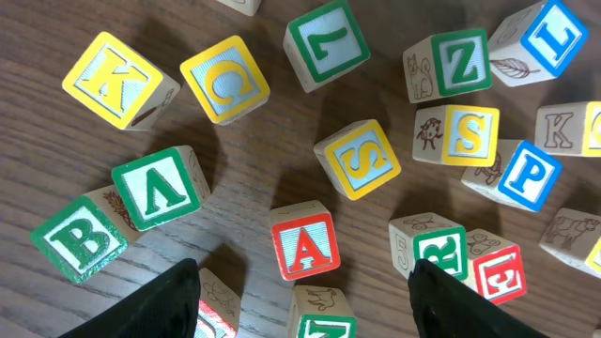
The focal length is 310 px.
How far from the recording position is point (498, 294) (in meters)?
0.16

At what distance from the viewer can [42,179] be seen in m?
0.15

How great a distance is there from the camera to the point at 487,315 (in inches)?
2.40

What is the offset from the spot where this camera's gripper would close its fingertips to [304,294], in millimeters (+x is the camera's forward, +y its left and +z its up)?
(74, -2, -36)

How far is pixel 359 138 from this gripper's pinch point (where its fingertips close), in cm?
7.4

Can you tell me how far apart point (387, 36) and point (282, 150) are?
0.287 ft

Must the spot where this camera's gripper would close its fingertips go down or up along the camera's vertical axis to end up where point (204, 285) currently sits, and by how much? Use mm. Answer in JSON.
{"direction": "down", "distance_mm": 25}

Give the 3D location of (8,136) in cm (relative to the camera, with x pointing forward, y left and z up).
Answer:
(15.0, 14.6, 1.6)

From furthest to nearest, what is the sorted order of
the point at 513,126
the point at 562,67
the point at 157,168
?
the point at 513,126, the point at 562,67, the point at 157,168

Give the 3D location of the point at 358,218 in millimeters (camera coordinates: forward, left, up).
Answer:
(180, -33, -29)

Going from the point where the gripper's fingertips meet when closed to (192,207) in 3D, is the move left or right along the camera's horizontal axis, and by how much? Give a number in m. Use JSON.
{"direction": "left", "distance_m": 0.048}

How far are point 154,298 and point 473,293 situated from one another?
0.07 m

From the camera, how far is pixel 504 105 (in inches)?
7.30

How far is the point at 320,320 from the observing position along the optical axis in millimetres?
151

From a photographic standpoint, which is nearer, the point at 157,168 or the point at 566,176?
the point at 157,168

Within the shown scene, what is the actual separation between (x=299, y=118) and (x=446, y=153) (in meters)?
0.08

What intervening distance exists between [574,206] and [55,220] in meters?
0.29

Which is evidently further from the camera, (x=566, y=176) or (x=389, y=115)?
(x=566, y=176)

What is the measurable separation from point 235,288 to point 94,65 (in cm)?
13.0

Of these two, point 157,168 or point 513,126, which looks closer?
point 157,168

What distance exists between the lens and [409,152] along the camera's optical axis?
0.591 ft

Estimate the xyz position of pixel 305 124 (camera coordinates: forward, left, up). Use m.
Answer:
(0.170, -0.002, 0.025)

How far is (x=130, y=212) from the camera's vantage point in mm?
133

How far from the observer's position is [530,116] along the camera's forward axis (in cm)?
18.9

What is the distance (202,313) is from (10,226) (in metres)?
0.11

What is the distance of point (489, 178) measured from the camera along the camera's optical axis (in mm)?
164

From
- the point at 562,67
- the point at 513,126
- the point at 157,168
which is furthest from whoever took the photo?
the point at 513,126
